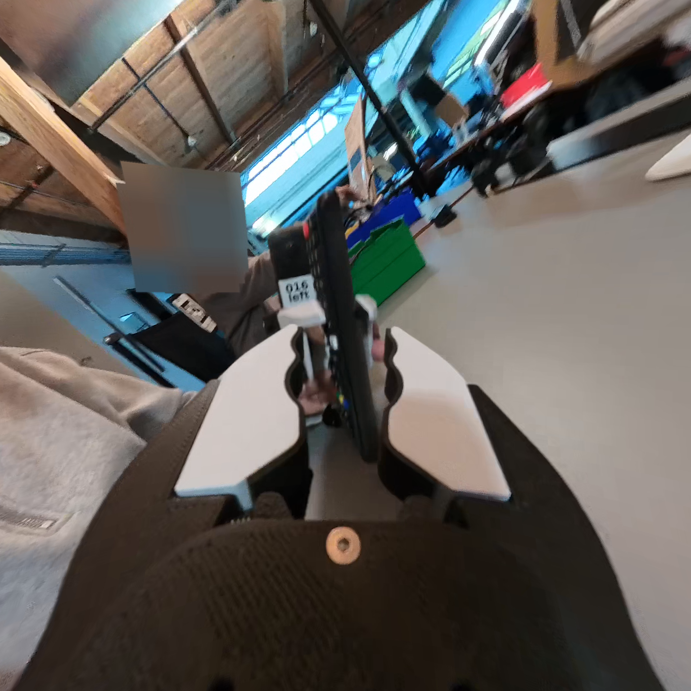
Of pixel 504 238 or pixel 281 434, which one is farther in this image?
pixel 504 238

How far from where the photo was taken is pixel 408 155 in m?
1.564

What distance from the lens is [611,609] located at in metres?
0.047

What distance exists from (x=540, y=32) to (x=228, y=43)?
5003 mm

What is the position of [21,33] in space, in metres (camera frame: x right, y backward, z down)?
(-1.758, -1.573, -1.694)

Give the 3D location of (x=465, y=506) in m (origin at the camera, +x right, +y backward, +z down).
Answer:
(0.025, -0.061, 0.034)

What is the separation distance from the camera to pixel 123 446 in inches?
11.94

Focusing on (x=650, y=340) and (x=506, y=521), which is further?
(x=650, y=340)

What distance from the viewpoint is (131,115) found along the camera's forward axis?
3.459 meters

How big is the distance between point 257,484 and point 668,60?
273.7cm

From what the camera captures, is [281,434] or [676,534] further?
[676,534]

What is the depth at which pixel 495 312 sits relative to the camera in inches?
11.79

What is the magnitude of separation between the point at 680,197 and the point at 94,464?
0.575 m

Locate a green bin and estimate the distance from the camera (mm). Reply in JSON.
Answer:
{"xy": [385, 261], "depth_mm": 549}

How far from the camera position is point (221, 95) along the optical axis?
4255 millimetres

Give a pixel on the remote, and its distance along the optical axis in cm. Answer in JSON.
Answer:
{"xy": [334, 276], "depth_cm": 15.6}

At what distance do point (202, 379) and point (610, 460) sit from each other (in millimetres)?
1198

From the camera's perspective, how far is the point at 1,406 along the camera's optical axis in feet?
0.870

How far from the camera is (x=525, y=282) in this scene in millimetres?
304
